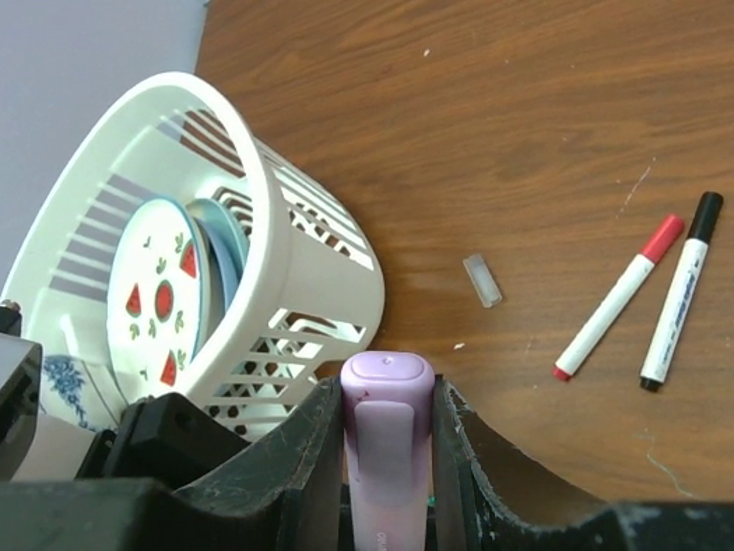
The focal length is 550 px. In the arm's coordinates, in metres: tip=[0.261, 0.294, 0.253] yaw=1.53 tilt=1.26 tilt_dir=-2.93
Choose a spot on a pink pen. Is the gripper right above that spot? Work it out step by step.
Pink pen: pixel (386, 385)
Going straight down, the gripper lands at: (631, 450)
Offset right in the image ≈ 0.010 m (measured in the arm's xy plane; from this camera angle, the point appears left of the landing spot)
Offset up in the image ≈ -0.001 m
Image right, in the arm's axes = (cos(yaw), sin(yaw)) = (cos(1.53), sin(1.53)) = (0.041, 0.999)
Image up, in the arm's axes = (-sin(yaw), cos(yaw)) = (-0.999, 0.041)
Move = offset right × image right + offset up × image up = 0.010 × (0.041, 0.999) + (-0.001) × (-0.999, 0.041) = (0.001, 0.010) m
Target = tip + move = (0.261, 0.294) + (0.001, 0.010) = (0.262, 0.304) m
Length of the move = √(0.001² + 0.010²) = 0.010 m
Lined up (within 0.02 m)? 0.010 < 0.02, so yes
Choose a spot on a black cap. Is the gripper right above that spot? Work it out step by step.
Black cap: pixel (712, 200)
Going straight down, the gripper lands at: (631, 450)
Offset right in the image ≈ 0.066 m
Offset up in the image ≈ 0.140 m
Image right, in the arm's axes = (cos(yaw), sin(yaw)) = (cos(1.53), sin(1.53)) = (0.041, 0.999)
Image up, in the arm's axes = (-sin(yaw), cos(yaw)) = (-0.999, 0.041)
Move = offset right × image right + offset up × image up = 0.066 × (0.041, 0.999) + 0.140 × (-0.999, 0.041) = (-0.137, 0.072) m
Target = tip + move = (0.261, 0.294) + (-0.137, 0.072) = (0.124, 0.366) m
Length of the move = √((-0.137)² + 0.072²) = 0.155 m
Lined up (within 0.02 m)? 0.155 ≥ 0.02, so no
